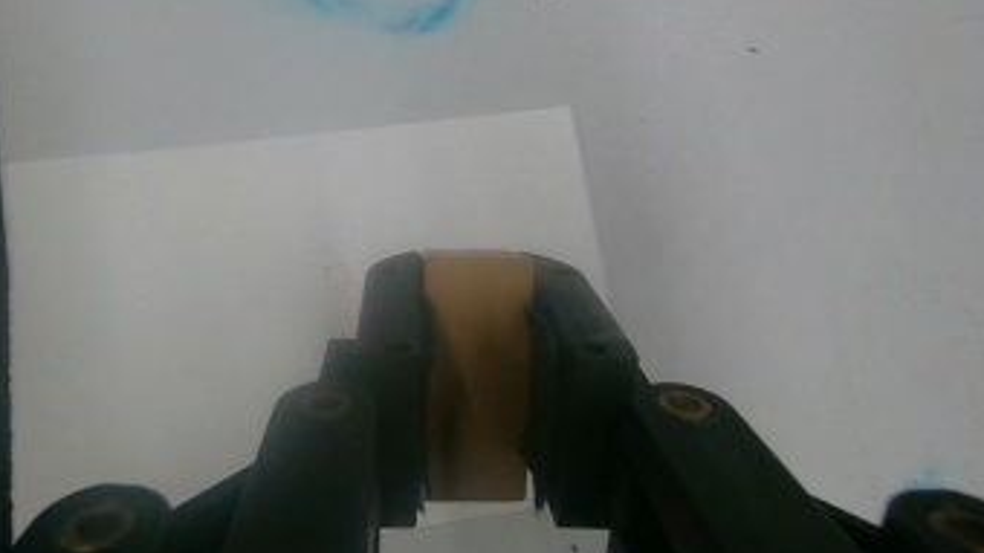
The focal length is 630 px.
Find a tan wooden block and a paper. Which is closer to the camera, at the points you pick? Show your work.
Tan wooden block: at (476, 377), depth: about 9.6 cm
Paper: at (183, 319), depth: about 15.6 cm
Depths: 9.6 < 15.6
Answer: tan wooden block
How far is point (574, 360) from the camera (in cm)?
7.7
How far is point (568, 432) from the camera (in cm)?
7.9
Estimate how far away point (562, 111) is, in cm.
17.5
